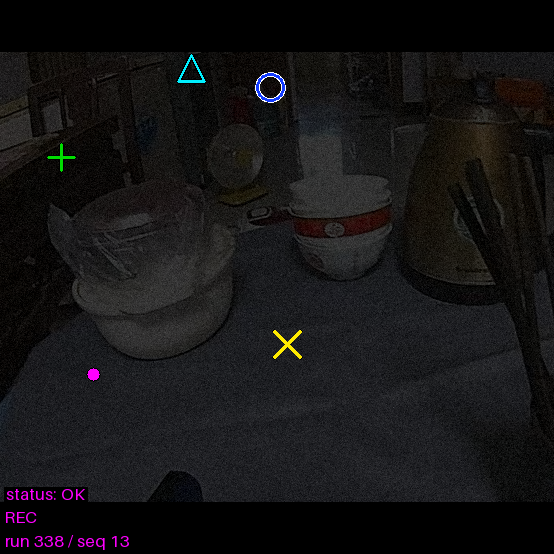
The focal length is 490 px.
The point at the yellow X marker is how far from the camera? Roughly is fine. 0.48 m
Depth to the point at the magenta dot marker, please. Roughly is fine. 0.49 m
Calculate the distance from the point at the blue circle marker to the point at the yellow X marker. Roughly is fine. 4.19 m
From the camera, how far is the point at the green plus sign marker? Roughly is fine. 0.69 m
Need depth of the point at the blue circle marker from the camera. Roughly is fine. 4.25 m
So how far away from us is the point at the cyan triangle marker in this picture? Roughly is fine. 2.75 m
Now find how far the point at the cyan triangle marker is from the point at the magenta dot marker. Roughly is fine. 2.67 m
